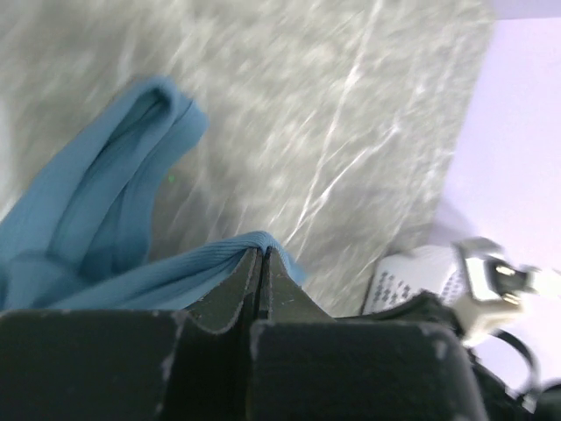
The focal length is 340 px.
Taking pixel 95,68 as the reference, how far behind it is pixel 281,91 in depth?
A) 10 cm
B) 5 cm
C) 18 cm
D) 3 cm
A) 10 cm

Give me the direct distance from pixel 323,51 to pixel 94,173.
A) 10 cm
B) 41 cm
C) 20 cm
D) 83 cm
C) 20 cm

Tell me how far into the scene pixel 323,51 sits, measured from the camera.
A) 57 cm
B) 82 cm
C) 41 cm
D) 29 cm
D) 29 cm

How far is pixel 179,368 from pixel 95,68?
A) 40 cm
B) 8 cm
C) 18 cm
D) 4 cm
C) 18 cm

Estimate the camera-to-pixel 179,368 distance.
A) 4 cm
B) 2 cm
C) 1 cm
A) 4 cm

